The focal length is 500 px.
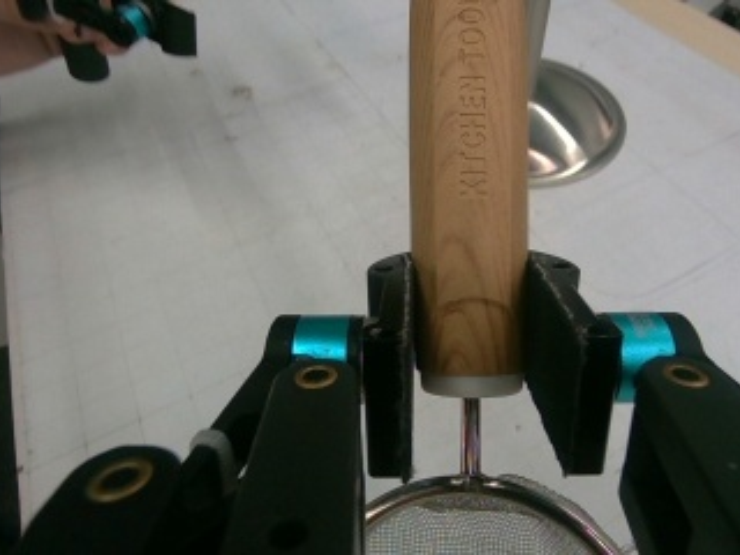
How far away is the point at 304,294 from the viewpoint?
27.3 cm

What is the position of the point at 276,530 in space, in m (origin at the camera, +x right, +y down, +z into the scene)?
(-0.008, 0.023, 0.046)

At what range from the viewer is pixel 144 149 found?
360 millimetres

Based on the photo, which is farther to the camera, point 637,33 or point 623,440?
point 637,33

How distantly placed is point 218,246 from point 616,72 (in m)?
0.32

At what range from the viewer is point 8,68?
1.120 ft

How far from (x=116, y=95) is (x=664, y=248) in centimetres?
40.3

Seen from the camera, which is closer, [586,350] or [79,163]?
[586,350]

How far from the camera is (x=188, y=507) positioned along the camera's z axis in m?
0.06

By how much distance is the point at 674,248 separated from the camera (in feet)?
0.88

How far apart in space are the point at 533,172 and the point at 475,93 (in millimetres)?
226

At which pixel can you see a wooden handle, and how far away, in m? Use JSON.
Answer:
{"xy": [470, 174], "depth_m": 0.095}

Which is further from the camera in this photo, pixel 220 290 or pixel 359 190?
pixel 359 190

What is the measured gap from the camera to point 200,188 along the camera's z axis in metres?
0.33

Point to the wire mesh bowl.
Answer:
(482, 526)

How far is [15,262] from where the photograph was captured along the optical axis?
1.008 ft

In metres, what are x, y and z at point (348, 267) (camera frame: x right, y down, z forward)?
(-0.011, -0.006, 0.281)

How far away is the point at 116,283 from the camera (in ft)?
0.95

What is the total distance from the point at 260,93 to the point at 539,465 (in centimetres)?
32.5
